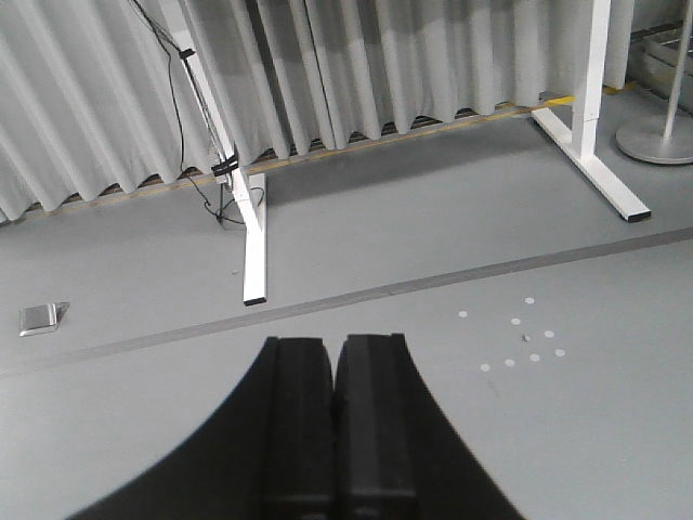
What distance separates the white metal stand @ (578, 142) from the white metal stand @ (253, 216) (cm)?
It's about 102.2 centimeters.
